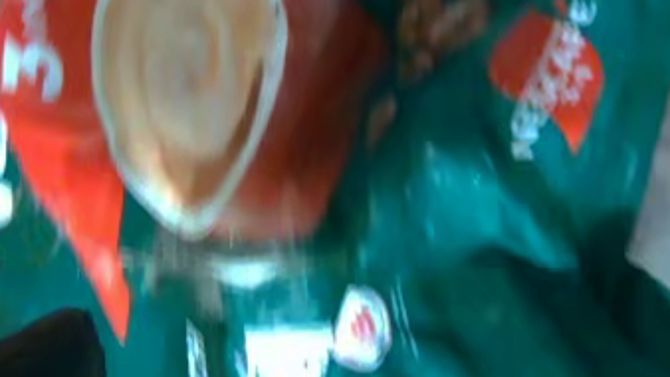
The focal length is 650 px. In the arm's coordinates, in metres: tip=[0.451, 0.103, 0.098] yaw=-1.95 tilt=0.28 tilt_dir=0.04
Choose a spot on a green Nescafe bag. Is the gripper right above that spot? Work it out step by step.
Green Nescafe bag: pixel (355, 278)
Spot straight below the gripper: (424, 247)
Error right in the image ≈ -0.012 m
Error up in the image ≈ -0.004 m
Image right, in the arm's axes = (cos(yaw), sin(yaw)) = (cos(-1.95), sin(-1.95)) = (-0.370, -0.929)
Image up, in the arm's axes = (-sin(yaw), cos(yaw)) = (0.929, -0.370)
Move = error right × image right + error up × image up = -0.012 × (-0.370, -0.929) + (-0.004) × (0.929, -0.370) = (0.001, 0.013) m
New position = tip + move = (0.451, 0.103) + (0.001, 0.013) = (0.452, 0.116) m
Length of the move = √(0.001² + 0.013²) = 0.013 m
Lined up (within 0.02 m)? 0.013 < 0.02, so yes
